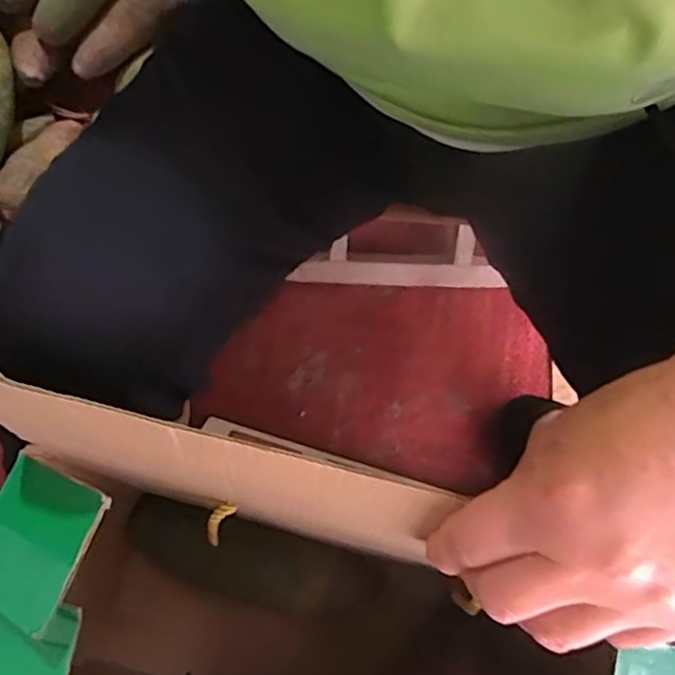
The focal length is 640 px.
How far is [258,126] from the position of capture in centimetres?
37.1

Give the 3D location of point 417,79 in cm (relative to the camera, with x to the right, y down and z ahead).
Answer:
(3.9, -12.7, 31.9)

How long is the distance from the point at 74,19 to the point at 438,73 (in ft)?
1.935

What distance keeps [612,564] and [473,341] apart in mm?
542

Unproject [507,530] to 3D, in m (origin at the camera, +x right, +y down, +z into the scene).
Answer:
(0.055, 0.063, 0.212)

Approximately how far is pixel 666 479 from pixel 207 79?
0.300 meters

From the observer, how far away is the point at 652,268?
503mm

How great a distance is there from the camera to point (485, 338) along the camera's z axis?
0.729 m

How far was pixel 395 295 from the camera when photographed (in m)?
0.737

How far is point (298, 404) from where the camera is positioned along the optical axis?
701 mm

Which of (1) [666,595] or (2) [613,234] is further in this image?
(2) [613,234]

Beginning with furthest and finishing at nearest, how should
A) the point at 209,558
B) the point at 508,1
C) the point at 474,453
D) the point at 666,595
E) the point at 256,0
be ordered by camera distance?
the point at 474,453, the point at 209,558, the point at 256,0, the point at 508,1, the point at 666,595

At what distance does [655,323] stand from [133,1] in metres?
0.658

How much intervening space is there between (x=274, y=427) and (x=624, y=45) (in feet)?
1.708

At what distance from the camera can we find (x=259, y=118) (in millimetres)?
372

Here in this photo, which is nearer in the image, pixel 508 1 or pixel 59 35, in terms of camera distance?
pixel 508 1

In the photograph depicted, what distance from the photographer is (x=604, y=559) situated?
0.195 meters

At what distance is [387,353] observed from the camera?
28.34 inches

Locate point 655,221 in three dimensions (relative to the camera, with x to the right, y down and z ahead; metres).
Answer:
(0.243, -0.089, 0.503)

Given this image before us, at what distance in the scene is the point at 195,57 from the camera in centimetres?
35.7

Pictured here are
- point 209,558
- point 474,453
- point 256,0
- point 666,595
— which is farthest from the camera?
point 474,453

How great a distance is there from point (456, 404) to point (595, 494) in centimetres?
51.2

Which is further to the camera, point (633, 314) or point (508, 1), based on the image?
point (633, 314)
